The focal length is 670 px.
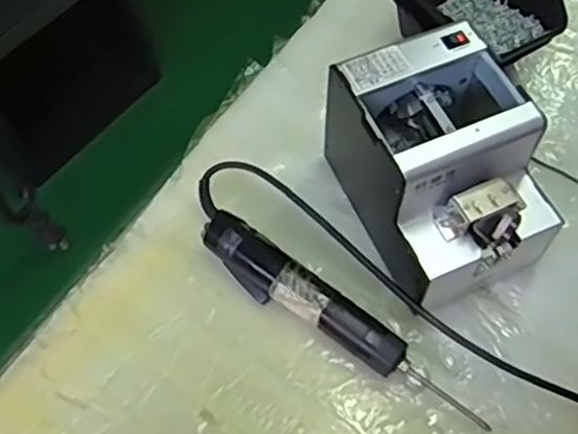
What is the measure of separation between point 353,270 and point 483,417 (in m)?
0.156

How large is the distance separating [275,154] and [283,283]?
0.514ft

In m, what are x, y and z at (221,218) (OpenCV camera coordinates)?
(-0.060, 0.001, 0.592)

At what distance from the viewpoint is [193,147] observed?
2.162ft

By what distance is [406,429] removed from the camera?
531 millimetres

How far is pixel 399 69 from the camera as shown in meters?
0.525

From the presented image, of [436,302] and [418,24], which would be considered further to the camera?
[418,24]

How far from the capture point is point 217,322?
1.899 ft

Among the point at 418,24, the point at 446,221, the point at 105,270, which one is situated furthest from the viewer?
the point at 418,24

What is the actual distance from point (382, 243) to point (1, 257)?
49.6cm

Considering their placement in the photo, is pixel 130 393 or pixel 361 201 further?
pixel 361 201

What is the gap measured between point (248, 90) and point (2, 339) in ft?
1.362

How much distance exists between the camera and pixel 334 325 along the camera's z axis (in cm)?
54.7

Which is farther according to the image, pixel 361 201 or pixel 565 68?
pixel 565 68

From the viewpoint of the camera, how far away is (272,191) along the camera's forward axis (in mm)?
598

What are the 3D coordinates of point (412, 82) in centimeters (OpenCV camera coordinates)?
(10.1, -11.1, 54.3)

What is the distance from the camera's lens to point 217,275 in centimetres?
59.4

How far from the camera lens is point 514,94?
0.519 metres

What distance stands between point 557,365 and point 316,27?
425mm

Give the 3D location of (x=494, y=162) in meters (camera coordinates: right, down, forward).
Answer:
(0.162, -0.043, 0.525)

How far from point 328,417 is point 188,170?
26.6 cm

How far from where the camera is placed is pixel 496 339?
1.855 feet

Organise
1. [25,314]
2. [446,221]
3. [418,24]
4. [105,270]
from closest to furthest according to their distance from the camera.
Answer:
[446,221] < [105,270] < [418,24] < [25,314]
